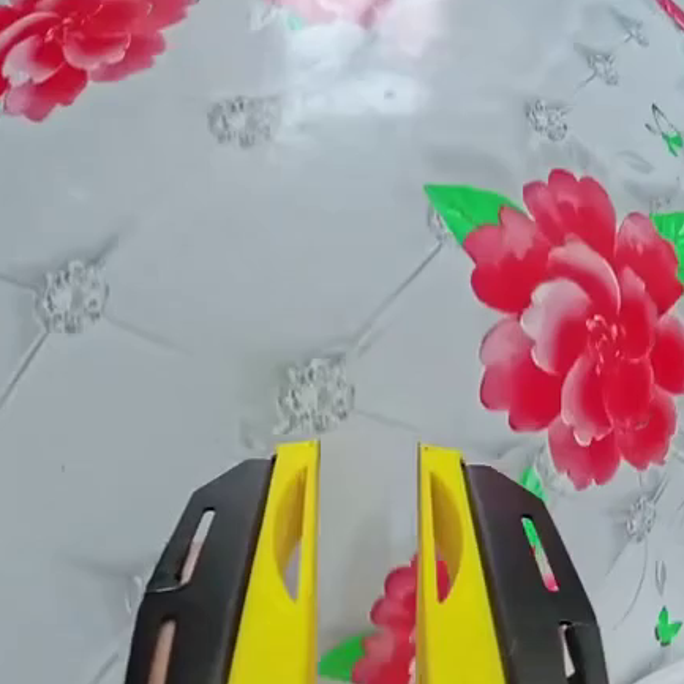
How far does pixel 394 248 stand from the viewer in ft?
0.778

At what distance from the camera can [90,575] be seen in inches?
6.92

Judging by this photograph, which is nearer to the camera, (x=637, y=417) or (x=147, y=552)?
(x=147, y=552)

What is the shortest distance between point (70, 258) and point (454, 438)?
0.708ft

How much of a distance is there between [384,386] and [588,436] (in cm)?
14.4

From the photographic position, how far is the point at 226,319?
210 mm

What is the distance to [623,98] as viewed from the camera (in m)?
0.318

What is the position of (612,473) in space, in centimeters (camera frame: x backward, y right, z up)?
(-25.6, 18.3, -8.1)

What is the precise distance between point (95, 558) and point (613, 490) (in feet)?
1.037

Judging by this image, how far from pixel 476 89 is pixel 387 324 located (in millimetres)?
178

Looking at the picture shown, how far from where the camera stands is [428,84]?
26.1cm

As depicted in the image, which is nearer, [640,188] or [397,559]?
[397,559]

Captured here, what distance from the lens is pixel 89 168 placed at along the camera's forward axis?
0.667 ft

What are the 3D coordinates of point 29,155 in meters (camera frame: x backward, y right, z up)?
(-0.196, -0.161, 0.106)

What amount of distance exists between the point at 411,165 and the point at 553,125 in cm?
12.8

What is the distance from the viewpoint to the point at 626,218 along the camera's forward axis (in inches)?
11.45

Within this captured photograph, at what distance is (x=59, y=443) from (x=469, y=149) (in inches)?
10.81

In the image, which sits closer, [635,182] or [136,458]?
[136,458]

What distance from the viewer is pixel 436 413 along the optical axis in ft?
0.756

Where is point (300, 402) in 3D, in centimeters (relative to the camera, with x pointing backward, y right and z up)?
(-21.4, -2.0, -2.8)

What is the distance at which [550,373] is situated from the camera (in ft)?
0.827
